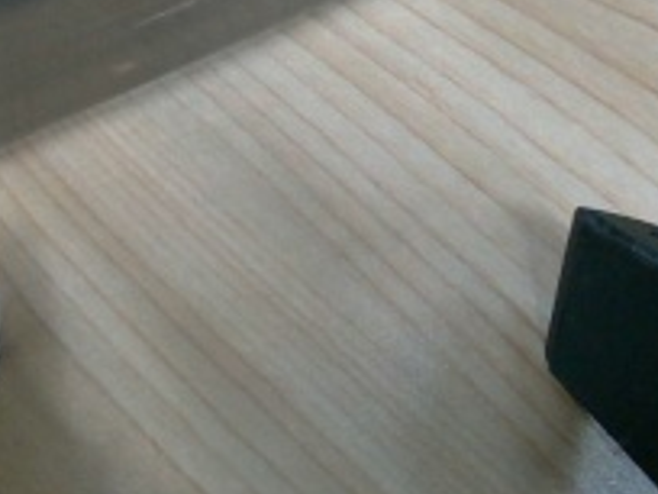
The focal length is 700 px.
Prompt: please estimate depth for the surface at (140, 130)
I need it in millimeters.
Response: 114 millimeters

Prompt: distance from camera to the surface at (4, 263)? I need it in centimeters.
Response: 10.1 centimeters

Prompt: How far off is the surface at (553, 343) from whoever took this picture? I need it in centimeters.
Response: 10.7 centimeters

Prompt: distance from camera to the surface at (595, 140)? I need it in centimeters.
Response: 12.6 centimeters

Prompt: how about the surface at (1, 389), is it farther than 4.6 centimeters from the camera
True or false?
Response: True

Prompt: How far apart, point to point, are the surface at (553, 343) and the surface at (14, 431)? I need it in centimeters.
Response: 7.6 centimeters

